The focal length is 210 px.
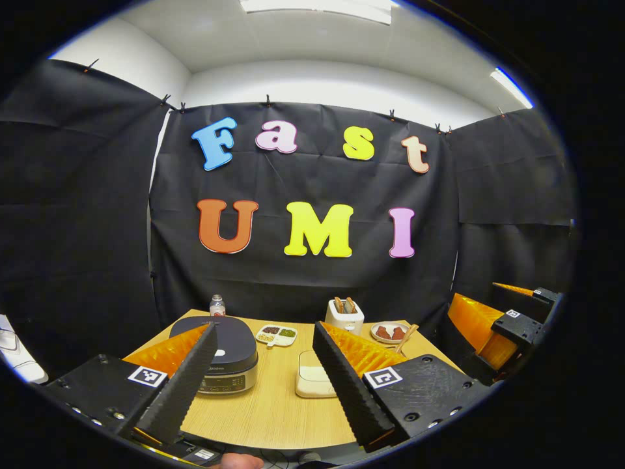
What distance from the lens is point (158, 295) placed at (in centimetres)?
88.5

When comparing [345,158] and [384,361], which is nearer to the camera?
[384,361]

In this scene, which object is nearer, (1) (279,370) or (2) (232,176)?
(1) (279,370)

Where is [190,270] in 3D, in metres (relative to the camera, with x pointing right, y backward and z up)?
(-0.610, -0.905, -0.207)

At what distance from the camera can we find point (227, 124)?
3.114 feet

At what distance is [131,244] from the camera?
732 millimetres

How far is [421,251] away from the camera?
995 millimetres

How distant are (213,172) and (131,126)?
22.42 inches

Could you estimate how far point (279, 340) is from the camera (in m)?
0.675

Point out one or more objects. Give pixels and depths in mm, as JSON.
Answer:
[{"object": "sectioned dish", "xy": [276, 335], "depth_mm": 717}, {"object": "rice cooker", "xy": [224, 355], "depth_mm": 317}, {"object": "plate", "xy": [390, 329], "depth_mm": 765}, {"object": "small bottle", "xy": [216, 304], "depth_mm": 669}]

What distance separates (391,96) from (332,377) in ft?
5.411

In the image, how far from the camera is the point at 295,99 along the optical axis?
3.455ft

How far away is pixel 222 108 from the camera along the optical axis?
0.941 metres

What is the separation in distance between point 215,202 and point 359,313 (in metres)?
0.877

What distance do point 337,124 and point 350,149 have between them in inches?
7.62

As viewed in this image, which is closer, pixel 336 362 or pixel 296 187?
pixel 336 362

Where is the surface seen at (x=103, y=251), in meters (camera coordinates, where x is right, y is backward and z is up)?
(-0.906, -0.560, -0.082)

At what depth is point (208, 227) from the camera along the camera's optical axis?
944 mm
